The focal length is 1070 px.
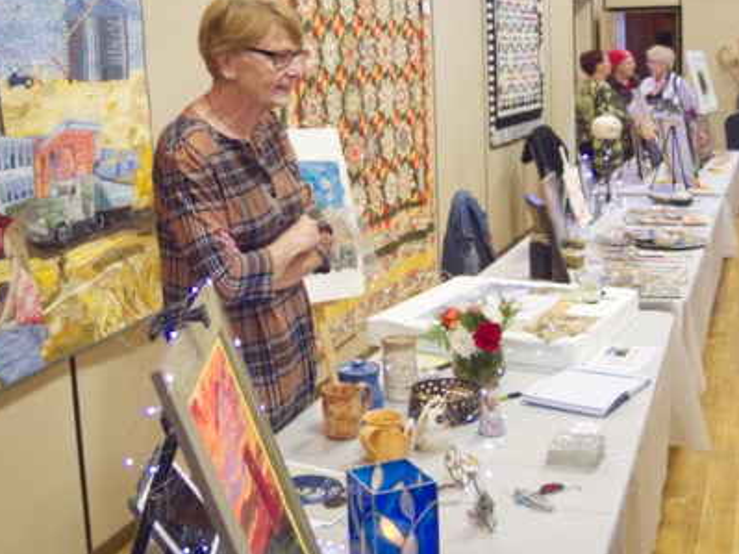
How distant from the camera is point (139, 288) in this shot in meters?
3.02

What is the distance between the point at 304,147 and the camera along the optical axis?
10.00 ft

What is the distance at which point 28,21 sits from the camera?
8.41 ft

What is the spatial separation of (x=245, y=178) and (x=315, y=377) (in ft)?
1.75

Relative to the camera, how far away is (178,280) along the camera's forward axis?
238 centimetres

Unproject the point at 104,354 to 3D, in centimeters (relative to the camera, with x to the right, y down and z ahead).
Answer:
(-71, 21, 298)

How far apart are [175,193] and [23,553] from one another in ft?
3.38

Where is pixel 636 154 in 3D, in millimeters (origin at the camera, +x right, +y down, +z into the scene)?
(1643, -753, 6501)

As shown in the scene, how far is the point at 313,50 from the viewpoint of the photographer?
4231 mm

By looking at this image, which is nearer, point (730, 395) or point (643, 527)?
point (643, 527)

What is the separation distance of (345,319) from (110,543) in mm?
1741

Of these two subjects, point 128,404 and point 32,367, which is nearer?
point 32,367

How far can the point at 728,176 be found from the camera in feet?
22.6

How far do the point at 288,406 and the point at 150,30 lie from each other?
4.23 feet

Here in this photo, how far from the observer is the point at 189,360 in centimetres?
109

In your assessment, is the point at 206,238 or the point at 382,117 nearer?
the point at 206,238

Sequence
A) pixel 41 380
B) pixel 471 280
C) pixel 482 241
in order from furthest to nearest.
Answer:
1. pixel 482 241
2. pixel 471 280
3. pixel 41 380

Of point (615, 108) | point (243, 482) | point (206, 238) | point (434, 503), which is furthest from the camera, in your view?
point (615, 108)

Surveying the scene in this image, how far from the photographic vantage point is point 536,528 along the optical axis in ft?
5.81

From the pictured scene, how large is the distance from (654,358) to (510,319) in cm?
38

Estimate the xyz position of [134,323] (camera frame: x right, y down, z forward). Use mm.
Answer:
(-643, 126, 3018)

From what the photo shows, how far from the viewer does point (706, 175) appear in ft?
22.8

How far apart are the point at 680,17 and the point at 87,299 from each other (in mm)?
9412
